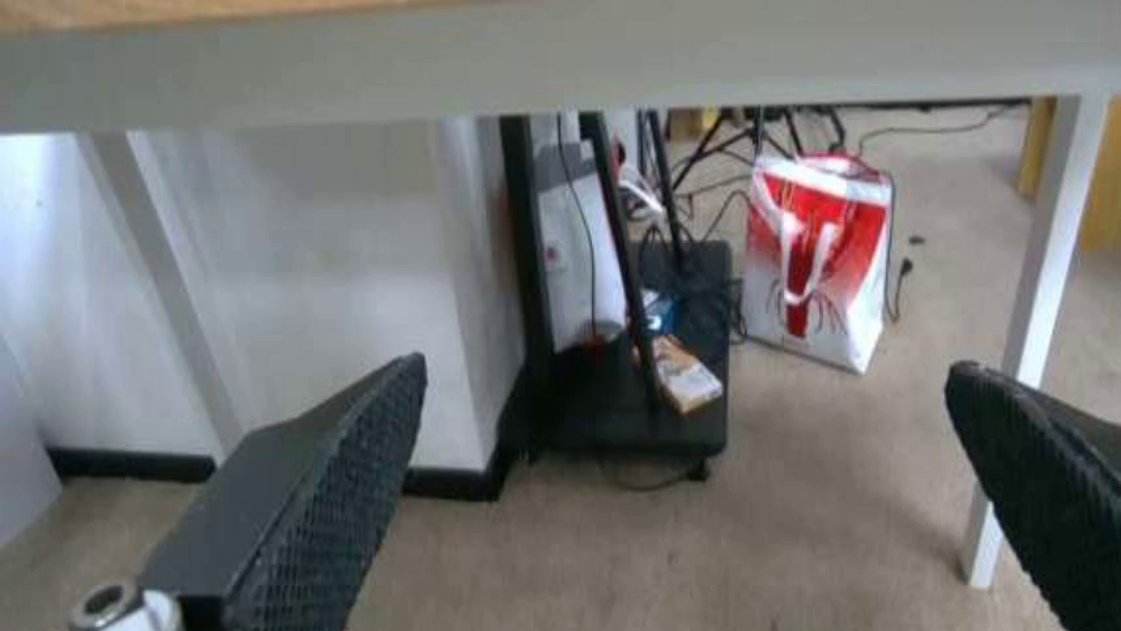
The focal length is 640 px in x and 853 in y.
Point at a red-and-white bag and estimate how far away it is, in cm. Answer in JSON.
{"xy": [818, 260], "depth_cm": 126.0}
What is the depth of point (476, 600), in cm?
97.3
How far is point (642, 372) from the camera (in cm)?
113.2
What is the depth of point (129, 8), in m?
0.179
